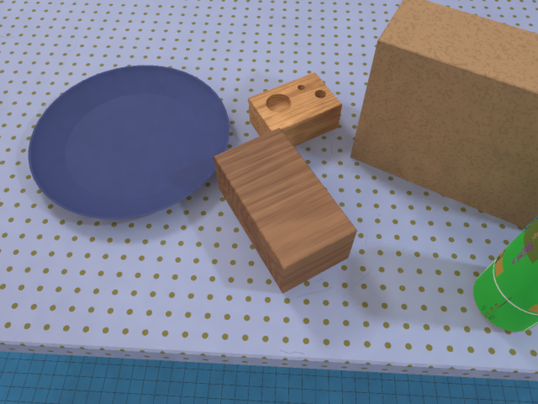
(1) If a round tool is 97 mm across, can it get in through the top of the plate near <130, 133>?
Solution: Yes.
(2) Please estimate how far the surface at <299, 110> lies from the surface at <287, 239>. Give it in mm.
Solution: 148
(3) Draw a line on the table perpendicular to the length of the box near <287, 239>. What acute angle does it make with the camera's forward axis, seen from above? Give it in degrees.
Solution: 61
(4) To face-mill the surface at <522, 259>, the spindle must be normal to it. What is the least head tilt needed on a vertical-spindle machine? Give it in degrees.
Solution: 90
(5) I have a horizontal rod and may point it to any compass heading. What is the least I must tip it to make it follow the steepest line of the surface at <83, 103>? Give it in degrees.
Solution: 23
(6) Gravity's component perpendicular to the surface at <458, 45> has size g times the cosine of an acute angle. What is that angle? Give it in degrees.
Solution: 0
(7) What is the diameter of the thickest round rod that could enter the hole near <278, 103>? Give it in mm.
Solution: 25
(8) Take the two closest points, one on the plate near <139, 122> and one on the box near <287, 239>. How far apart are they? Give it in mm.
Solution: 7
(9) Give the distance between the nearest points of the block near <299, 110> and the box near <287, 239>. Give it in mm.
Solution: 10
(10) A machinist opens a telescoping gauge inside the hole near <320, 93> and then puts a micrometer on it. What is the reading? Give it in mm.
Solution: 11
